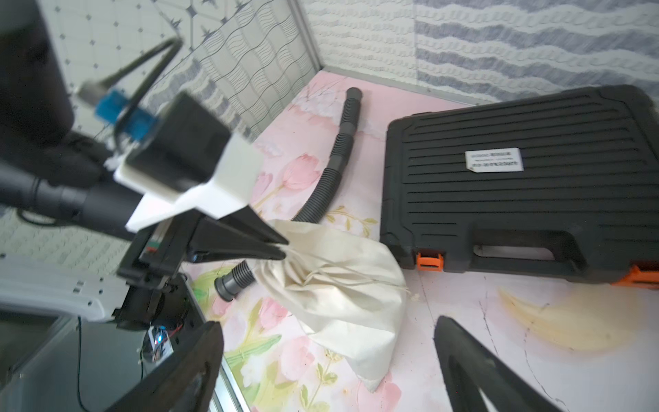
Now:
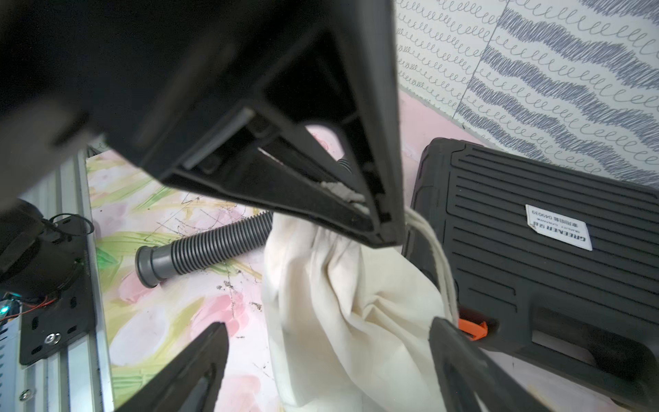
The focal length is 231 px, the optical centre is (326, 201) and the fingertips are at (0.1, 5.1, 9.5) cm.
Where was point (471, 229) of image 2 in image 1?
[422, 189]
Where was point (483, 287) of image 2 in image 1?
[432, 230]
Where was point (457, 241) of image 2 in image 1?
[411, 203]
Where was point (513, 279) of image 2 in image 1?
[456, 216]
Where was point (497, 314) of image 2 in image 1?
[444, 246]
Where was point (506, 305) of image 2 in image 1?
[450, 237]
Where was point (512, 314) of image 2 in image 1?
[455, 242]
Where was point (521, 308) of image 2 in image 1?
[462, 236]
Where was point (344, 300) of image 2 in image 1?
[281, 280]
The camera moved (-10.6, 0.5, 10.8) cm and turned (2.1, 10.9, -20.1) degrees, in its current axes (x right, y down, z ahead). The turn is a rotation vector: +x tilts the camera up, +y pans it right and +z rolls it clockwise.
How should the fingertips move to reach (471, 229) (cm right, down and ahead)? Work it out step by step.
Same point in image 1: (422, 189)
Lens distortion: small
With the camera's turn undone = (422, 189) rotated by (-2.1, -10.9, 20.1) degrees = (372, 222)
Parallax in x = 372 - 471 = -99 px
Pixels from centre = 372 - 326 = 46 px
Depth = (focal length × move right - pixels from centre × move ahead) / parallax = (231 × (-10.6) - 46 × 10.8) / (-99) = (-2448.6 - 496.8) / (-99) = -2945.4 / (-99) = 29.8 cm
Right of the camera ≈ 18.8 cm
Down from the camera ≈ 3.4 cm
From the fingertips = (right, down, depth) - fingertips = (18.8, 3.4, 29.8) - (0.1, 5.1, 9.5) = (18.7, -1.7, 20.3) cm
Would closing now pinch that exact spot? no
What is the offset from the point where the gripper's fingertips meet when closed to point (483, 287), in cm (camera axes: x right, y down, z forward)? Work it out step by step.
Same point in image 1: (432, 230)
Lens distortion: small
With the camera's turn undone = (432, 230) rotated by (-2.1, -10.9, 20.1) degrees = (367, 262)
Parallax in x = 367 - 483 = -116 px
Pixels from centre = 367 - 326 = 41 px
Depth = (focal length × move right - pixels from centre × move ahead) / parallax = (231 × (-10.6) - 41 × 10.8) / (-116) = (-2448.6 - 442.8) / (-116) = -2891.4 / (-116) = 24.9 cm
Right of the camera ≈ 16.9 cm
Down from the camera ≈ 8.7 cm
From the fingertips = (right, down, depth) - fingertips = (16.9, 8.7, 24.9) - (0.1, 5.1, 9.5) = (16.8, 3.6, 15.4) cm
Would closing now pinch that exact spot? no
